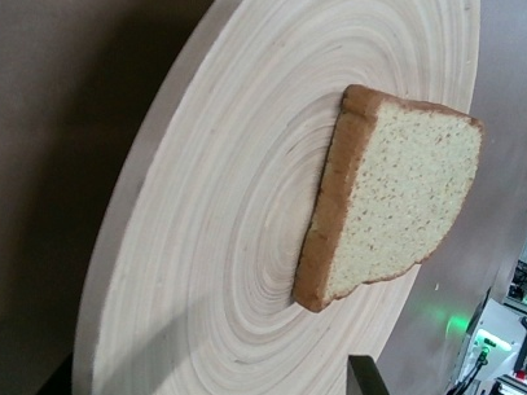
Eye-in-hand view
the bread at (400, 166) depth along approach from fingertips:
10.5 cm
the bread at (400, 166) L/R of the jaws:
right
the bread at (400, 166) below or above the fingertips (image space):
above
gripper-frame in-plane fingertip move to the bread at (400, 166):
right 8.7 cm, then up 6.1 cm
